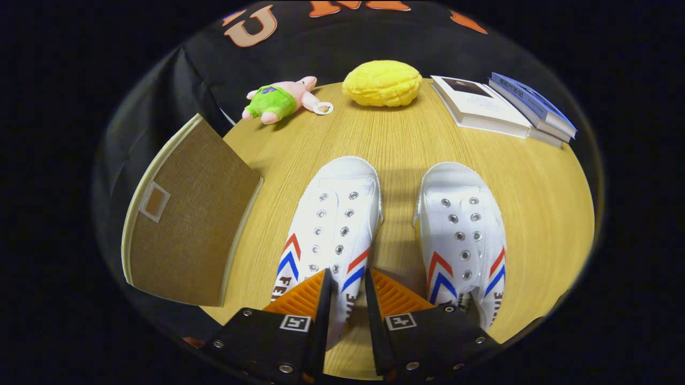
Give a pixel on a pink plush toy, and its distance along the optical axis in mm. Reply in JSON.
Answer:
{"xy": [278, 100], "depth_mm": 329}

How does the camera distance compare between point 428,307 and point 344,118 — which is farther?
point 344,118

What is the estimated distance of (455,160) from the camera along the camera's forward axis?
0.694 ft

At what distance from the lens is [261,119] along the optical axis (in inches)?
13.29

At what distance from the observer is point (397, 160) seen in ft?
0.785

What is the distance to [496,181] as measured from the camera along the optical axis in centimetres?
17.8

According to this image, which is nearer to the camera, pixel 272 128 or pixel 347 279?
pixel 347 279

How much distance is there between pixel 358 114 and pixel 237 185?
0.279m

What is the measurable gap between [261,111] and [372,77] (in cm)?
27.4

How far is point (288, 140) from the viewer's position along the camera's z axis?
0.341 meters

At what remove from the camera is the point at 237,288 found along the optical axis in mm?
193

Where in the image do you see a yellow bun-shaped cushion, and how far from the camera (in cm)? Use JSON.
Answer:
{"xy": [382, 83], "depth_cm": 24.6}

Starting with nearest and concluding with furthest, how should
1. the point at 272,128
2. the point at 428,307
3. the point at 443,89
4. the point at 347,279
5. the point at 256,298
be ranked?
the point at 428,307 → the point at 347,279 → the point at 256,298 → the point at 443,89 → the point at 272,128

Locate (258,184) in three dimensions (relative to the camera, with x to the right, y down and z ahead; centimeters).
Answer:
(-15.7, -3.1, 28.1)

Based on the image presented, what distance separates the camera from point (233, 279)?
0.203 m

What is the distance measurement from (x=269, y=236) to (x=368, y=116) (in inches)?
12.01

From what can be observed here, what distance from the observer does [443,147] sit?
9.00 inches

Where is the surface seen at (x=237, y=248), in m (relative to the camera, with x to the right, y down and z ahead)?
(-0.176, 0.089, 0.230)

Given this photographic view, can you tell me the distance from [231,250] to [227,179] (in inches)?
4.96
